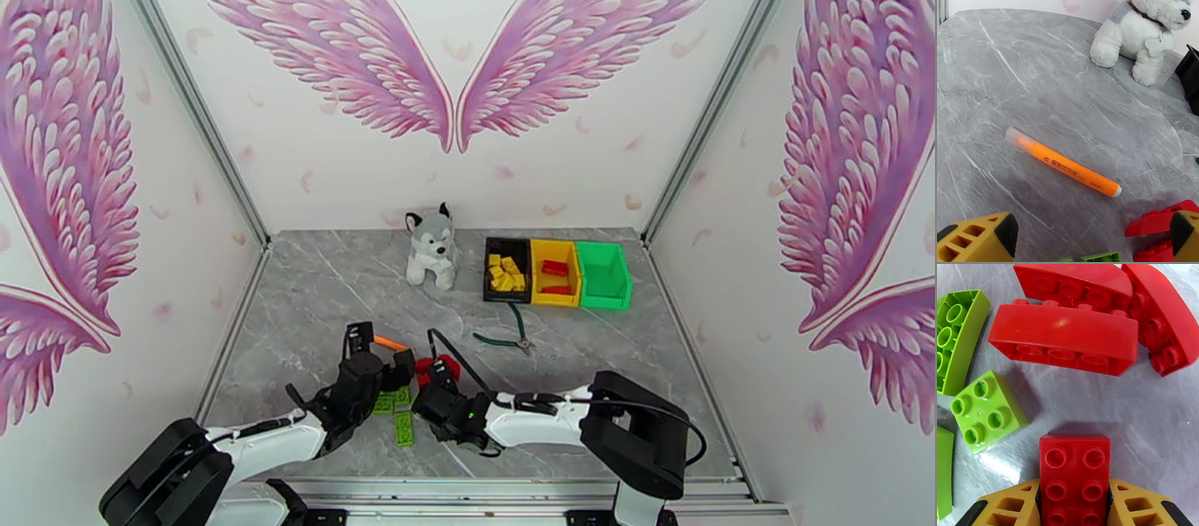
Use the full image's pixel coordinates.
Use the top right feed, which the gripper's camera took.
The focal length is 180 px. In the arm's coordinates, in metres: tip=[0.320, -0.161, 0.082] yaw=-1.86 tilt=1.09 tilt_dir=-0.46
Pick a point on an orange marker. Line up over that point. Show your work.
Orange marker: at (1065, 164)
Where the gripper would land: (1070, 230)
Error right in the image: about -0.011 m
Error up in the image: about 0.062 m
Image right, in the arm's axes = (cos(yaw), sin(yaw)) = (cos(-1.86), sin(-1.86)) = (-0.285, -0.958)
Image up, in the arm's axes = (-sin(yaw), cos(yaw)) = (0.958, -0.285)
Move = error right * image right + error up * image up = -0.011 * (-0.285, -0.958) + 0.062 * (0.958, -0.285) = (0.063, -0.007) m
New position = tip + move = (0.320, -0.161) + (0.063, -0.007) = (0.383, -0.168) m
Length of the move = sqrt(0.063^2 + (-0.007)^2) = 0.063 m
Already lined up (within 0.02 m)? 0.063 >= 0.02, so no
